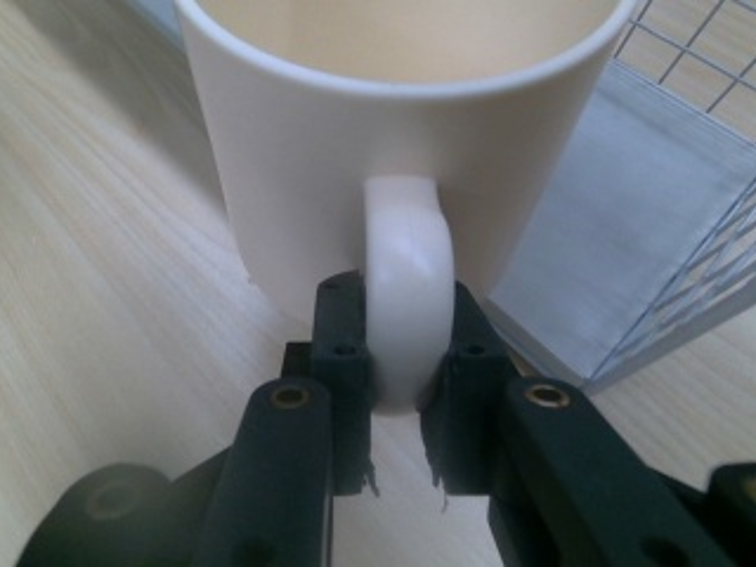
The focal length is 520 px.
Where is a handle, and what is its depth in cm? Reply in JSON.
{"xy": [409, 284], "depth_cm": 7.2}
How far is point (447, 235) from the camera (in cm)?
7.6
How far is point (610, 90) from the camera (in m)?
0.247
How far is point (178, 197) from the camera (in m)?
0.225
